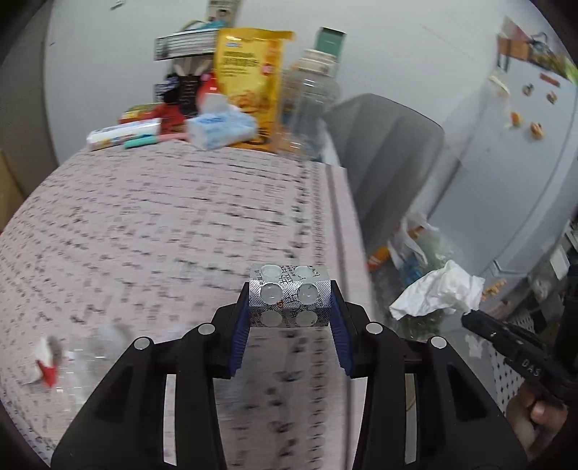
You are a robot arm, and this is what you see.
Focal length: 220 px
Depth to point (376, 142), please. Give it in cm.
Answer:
68.2 centimetres
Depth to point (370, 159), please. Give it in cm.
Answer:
71.1 centimetres
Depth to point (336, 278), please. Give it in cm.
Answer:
24.8 centimetres
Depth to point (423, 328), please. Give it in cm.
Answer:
77.8 centimetres
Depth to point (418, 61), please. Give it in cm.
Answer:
56.8 centimetres
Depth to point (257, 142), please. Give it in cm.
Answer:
47.3 centimetres
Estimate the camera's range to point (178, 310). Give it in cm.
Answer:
18.4 centimetres
